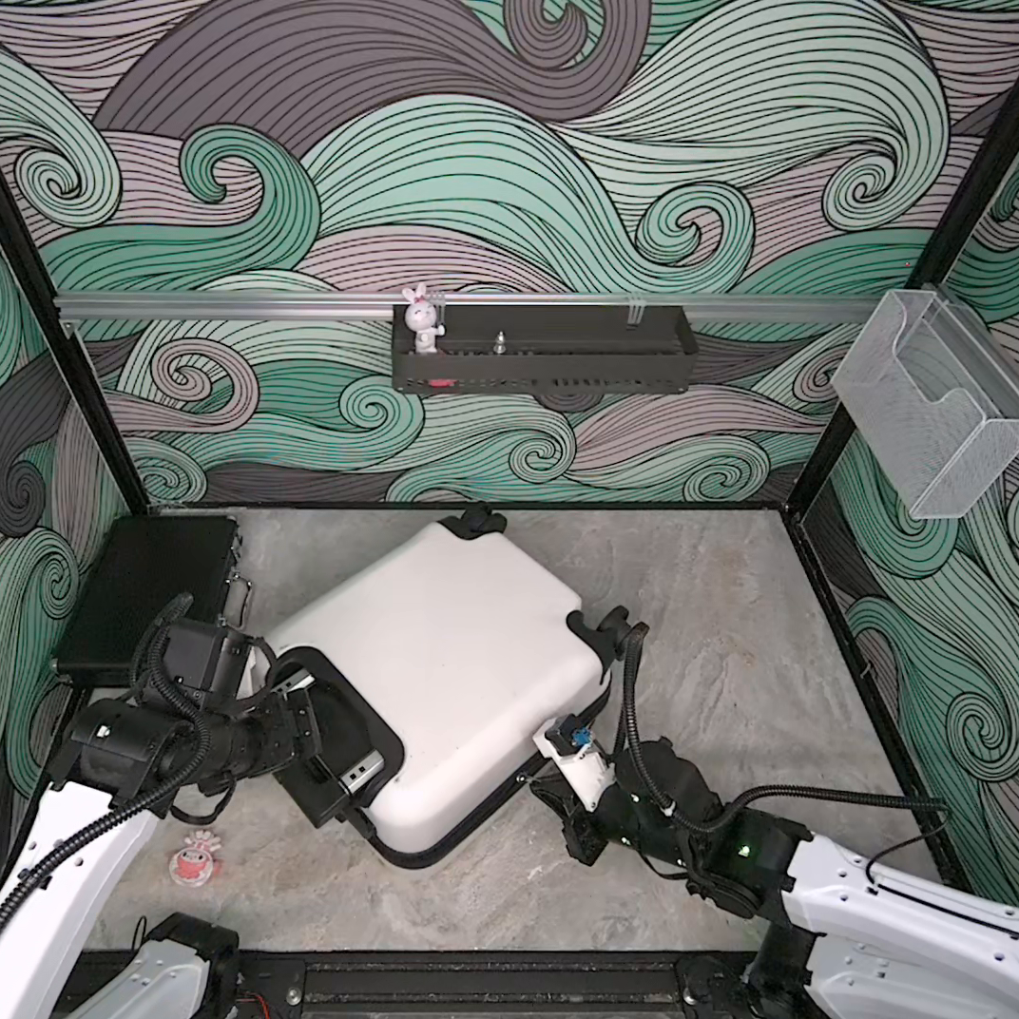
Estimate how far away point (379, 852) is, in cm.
75.4
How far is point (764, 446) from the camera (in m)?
1.19
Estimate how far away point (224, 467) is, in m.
1.20
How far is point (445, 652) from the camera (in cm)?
80.0
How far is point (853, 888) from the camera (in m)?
0.53
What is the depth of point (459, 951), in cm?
78.2
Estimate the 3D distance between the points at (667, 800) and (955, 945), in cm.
20.3
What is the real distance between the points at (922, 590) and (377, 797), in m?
0.81
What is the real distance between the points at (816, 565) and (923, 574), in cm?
25.4
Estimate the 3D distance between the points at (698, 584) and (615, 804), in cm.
54.8
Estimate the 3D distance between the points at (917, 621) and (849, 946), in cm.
54.4
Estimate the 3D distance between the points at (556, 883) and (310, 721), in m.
0.39
